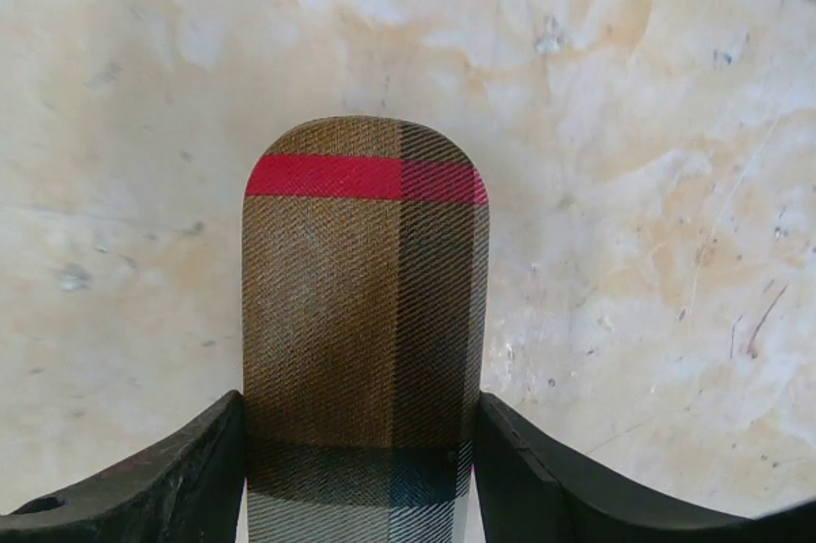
Suppose you drive the end effector forward by 4 cm. Would you still come up short of the brown plaid case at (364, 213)? Yes or no? no
